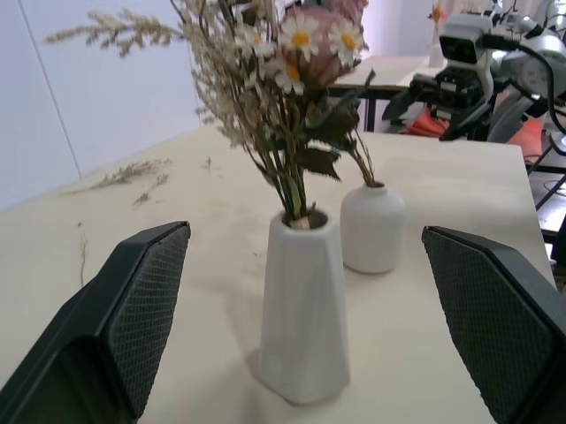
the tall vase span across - 51 mm
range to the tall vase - 205 mm
